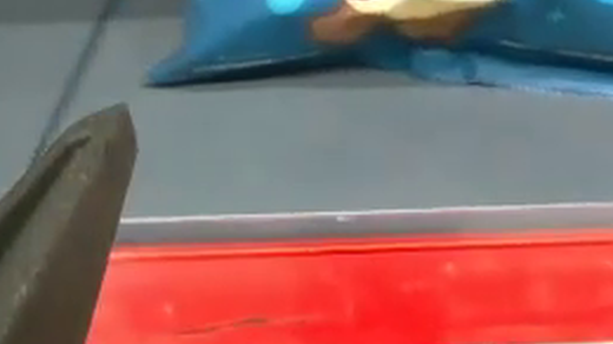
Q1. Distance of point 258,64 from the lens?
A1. 292 mm.

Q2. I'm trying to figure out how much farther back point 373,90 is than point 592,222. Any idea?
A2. 53 mm.

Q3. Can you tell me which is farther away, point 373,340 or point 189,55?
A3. Point 189,55.

